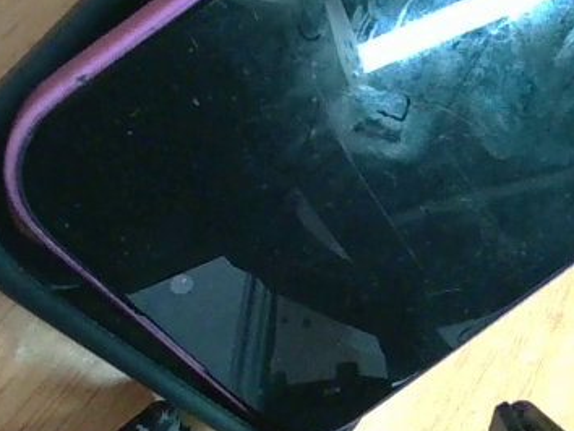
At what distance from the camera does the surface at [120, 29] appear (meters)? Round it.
The camera is 0.07 meters from the surface at [120, 29].
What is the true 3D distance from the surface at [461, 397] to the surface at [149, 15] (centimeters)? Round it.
The distance is about 11 centimeters.
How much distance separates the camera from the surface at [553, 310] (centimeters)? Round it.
Estimated at 17 centimeters.
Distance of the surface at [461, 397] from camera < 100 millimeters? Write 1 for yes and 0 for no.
0
